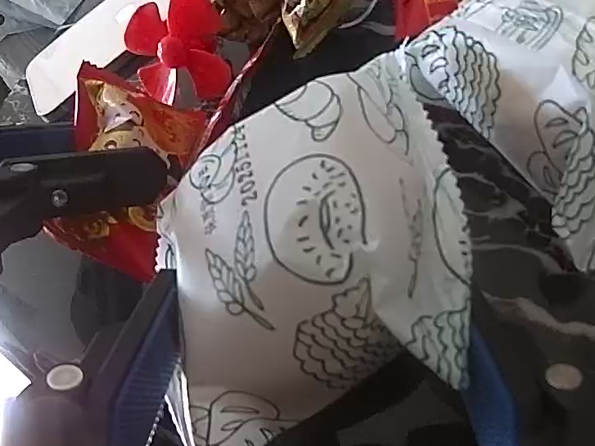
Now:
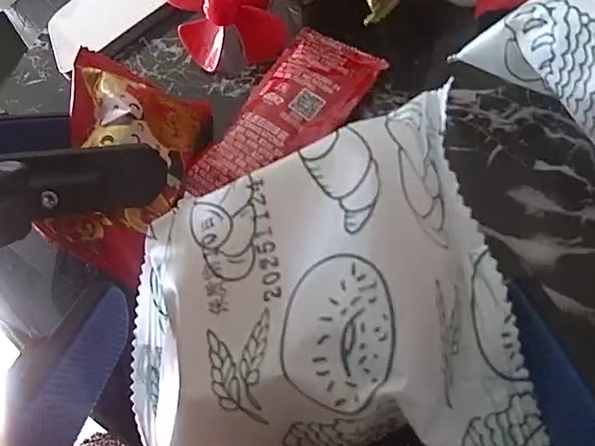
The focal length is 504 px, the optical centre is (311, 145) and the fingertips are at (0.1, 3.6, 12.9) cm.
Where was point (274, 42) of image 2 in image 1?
[221, 81]
